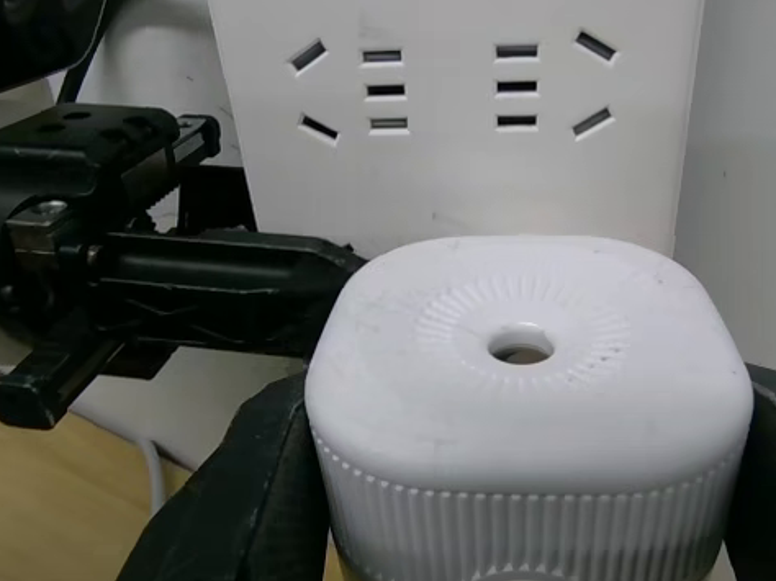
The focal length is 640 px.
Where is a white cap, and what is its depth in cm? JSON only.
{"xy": [531, 509], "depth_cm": 6.9}
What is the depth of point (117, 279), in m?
0.124
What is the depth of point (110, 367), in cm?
13.9
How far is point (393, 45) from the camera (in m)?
0.108
